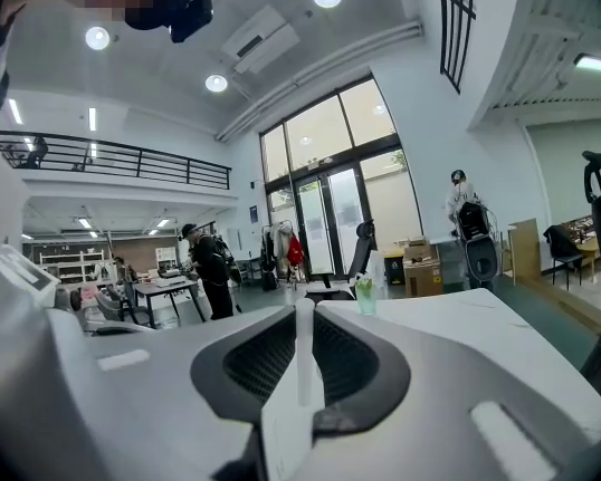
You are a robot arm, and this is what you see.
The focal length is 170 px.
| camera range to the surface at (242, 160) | 4.60 m |
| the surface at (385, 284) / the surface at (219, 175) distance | 5.25 m |
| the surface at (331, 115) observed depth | 3.30 m |
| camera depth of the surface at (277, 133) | 4.26 m |
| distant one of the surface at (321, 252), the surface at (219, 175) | the surface at (219, 175) |
